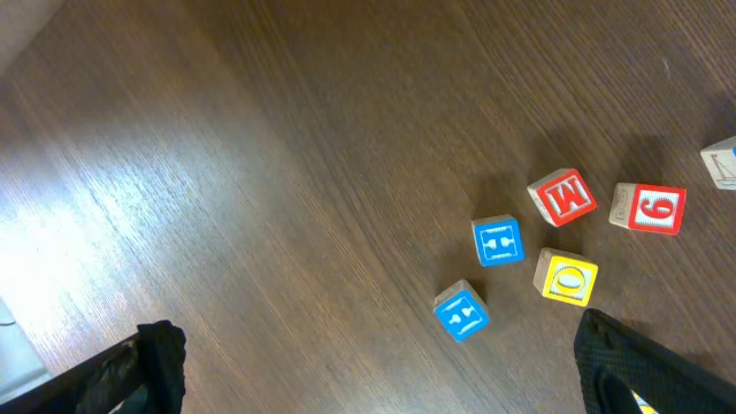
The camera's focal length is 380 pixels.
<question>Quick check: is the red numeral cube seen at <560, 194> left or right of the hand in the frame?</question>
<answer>Right</answer>
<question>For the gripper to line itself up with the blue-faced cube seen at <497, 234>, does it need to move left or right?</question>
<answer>Right</answer>
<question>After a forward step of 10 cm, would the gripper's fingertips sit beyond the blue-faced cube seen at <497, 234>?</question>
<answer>No</answer>
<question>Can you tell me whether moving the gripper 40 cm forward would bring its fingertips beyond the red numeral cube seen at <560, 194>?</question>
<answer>Yes</answer>
